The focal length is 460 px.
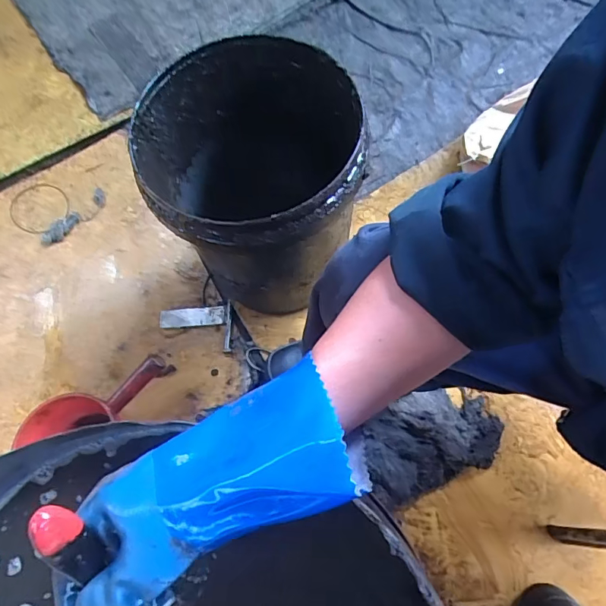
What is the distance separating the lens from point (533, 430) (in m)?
0.721

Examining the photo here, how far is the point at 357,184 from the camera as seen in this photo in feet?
1.820

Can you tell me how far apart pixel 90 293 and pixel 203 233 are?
434mm

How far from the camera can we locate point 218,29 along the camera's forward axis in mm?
982

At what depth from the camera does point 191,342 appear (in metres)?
0.817

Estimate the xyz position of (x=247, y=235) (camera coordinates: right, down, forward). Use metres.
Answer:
(-0.066, -0.079, 0.536)

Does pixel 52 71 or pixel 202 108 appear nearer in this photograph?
pixel 202 108

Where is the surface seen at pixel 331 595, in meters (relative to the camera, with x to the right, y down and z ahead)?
(0.027, 0.278, 0.432)

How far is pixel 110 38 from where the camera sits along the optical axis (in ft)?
3.377

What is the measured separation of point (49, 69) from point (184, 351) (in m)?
0.738

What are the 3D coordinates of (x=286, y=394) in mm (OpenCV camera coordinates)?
(-10, 57, 282)

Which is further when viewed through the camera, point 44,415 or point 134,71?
point 134,71

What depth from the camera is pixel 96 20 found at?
3.479 feet

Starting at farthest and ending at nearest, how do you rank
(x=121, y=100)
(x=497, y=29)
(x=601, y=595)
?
(x=121, y=100) > (x=497, y=29) > (x=601, y=595)

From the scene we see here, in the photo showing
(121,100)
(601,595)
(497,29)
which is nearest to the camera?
(601,595)

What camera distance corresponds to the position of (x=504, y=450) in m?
0.719

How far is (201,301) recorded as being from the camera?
845 mm

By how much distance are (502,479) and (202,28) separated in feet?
3.479

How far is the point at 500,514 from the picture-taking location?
0.693 m

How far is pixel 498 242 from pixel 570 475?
1.985 feet

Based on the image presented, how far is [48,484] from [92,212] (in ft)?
1.963

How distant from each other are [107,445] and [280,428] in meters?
0.307

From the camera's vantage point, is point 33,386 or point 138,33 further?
point 138,33
